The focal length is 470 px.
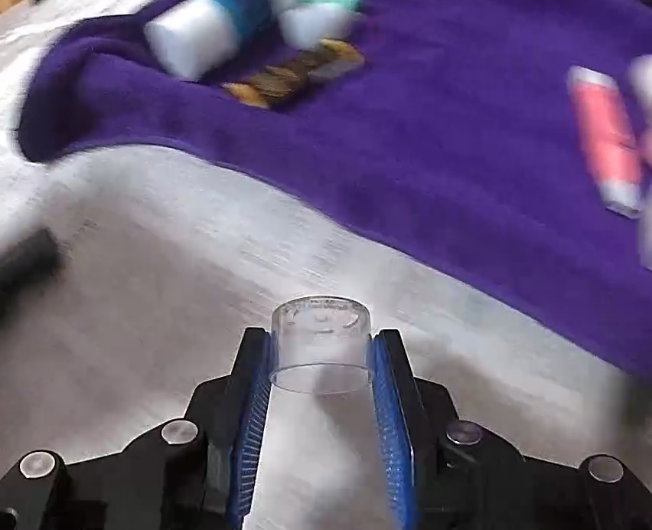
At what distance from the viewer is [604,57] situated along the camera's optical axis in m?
0.220

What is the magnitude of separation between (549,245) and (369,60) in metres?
0.143

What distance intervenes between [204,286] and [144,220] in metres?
0.043

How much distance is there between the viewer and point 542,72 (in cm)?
21.5

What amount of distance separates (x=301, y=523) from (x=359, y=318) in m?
0.065

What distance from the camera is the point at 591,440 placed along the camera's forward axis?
132 millimetres

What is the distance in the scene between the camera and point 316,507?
128mm

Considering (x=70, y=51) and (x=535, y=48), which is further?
(x=535, y=48)

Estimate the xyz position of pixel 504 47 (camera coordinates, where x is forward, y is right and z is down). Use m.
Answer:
(0.226, 0.100, -0.118)

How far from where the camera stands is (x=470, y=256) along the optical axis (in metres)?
0.146

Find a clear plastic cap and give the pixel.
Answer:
(322, 344)

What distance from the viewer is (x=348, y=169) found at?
0.484 feet

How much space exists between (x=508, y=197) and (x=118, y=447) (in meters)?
0.169

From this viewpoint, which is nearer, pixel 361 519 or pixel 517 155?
pixel 361 519

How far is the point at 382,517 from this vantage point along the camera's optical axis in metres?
0.125

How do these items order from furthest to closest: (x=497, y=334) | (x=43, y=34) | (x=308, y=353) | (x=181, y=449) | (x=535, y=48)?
(x=43, y=34) > (x=535, y=48) > (x=497, y=334) > (x=308, y=353) > (x=181, y=449)

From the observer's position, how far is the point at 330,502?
0.128 metres

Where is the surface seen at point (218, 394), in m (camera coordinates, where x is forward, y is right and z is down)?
(0.093, -0.022, 0.027)
